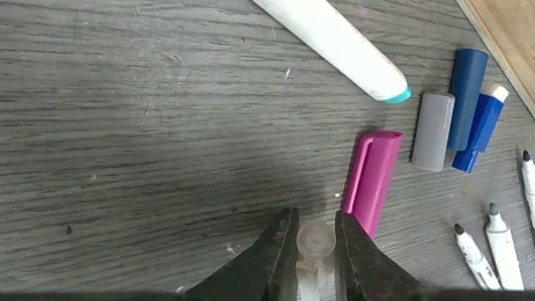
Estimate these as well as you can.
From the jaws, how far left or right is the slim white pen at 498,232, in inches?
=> Right: 4 in
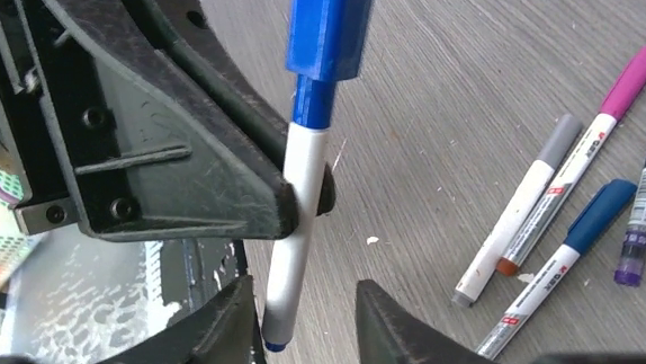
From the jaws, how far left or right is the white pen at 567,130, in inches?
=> Right: 6 in
